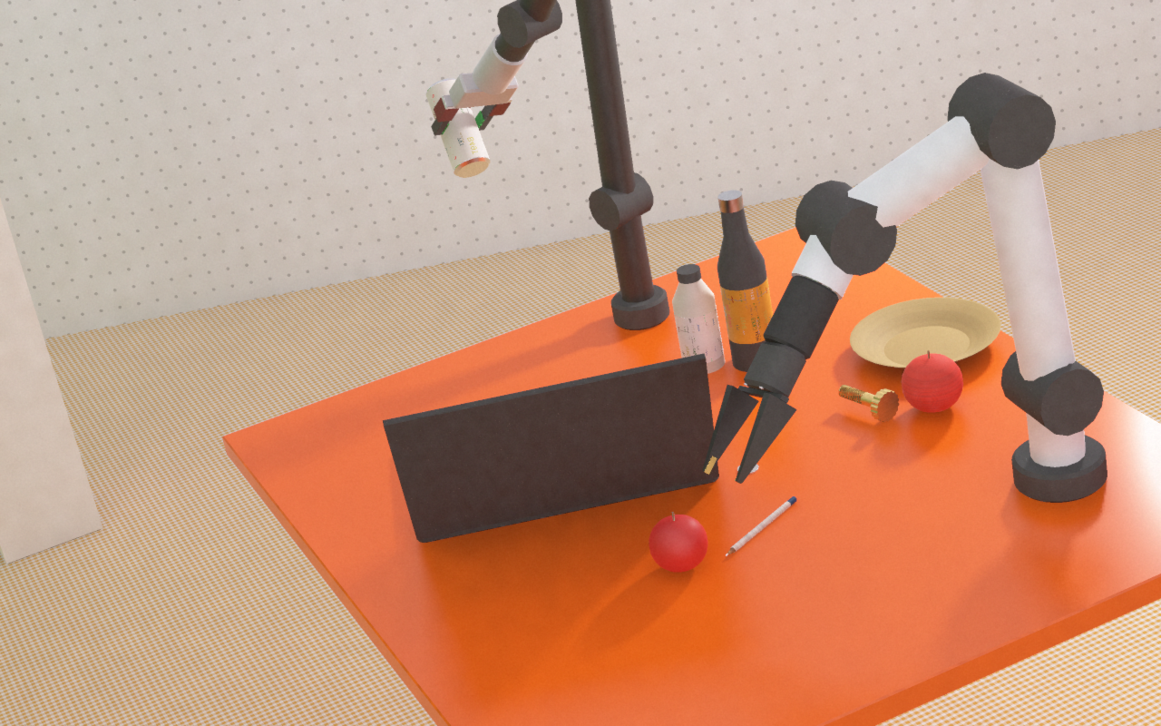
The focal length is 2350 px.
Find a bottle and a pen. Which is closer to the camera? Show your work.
Bottle: at (742, 283), depth: about 290.2 cm
Pen: at (762, 525), depth: about 261.7 cm
Comparison: 261.7 < 290.2
Closer: pen
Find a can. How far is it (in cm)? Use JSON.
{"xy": [460, 135], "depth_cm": 324.0}
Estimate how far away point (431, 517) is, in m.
2.69
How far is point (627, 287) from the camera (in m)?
3.11
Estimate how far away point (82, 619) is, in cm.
433.6
